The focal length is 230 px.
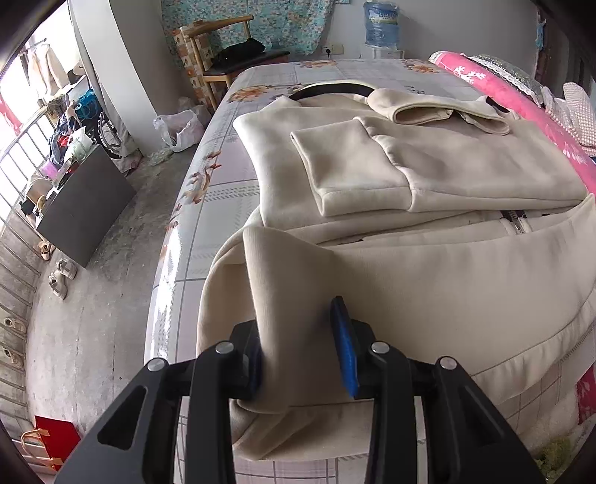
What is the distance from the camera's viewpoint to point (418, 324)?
11.2 cm

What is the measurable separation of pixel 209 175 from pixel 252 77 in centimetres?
37.9

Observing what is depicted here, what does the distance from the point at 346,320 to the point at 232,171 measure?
7.30 inches

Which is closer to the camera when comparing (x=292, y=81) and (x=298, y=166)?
(x=298, y=166)

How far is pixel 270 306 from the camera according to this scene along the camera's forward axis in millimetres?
92

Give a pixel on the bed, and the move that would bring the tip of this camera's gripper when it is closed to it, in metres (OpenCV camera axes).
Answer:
(220,194), offset (-0.072, -0.087, 0.069)

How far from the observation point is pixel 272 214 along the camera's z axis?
0.152 m

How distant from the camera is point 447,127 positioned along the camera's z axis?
0.197 metres

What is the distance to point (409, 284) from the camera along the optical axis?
0.402 feet

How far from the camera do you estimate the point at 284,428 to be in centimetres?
9.2

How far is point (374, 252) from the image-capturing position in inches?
5.27

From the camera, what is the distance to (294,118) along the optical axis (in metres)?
0.227

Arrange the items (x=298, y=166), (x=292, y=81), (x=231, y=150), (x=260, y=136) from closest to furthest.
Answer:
(x=298, y=166), (x=260, y=136), (x=231, y=150), (x=292, y=81)

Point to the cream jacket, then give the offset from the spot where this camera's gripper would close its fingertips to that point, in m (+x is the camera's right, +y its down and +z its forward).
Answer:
(428, 268), offset (0.080, -0.024, -0.006)

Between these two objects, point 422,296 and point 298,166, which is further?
point 298,166

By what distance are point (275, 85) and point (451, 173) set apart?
364 mm

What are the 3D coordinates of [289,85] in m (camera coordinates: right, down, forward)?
(-0.016, -0.311, 0.350)

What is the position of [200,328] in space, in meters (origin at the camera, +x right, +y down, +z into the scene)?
(-0.058, 0.046, 0.123)

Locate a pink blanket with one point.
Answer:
[522,100]
